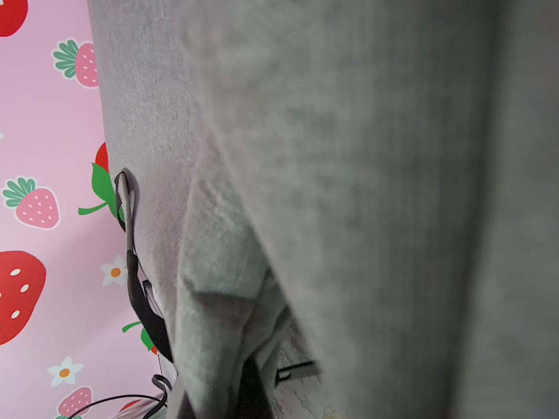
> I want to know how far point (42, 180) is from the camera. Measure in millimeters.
477
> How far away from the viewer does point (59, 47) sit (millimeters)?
453
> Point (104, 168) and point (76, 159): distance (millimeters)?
48
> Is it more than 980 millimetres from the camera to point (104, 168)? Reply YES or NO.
NO.
